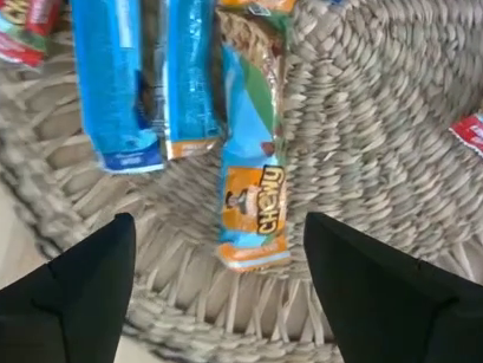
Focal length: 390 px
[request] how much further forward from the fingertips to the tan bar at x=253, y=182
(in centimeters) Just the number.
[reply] 6.5
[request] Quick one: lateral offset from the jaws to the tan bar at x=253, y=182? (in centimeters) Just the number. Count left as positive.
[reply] -1.7
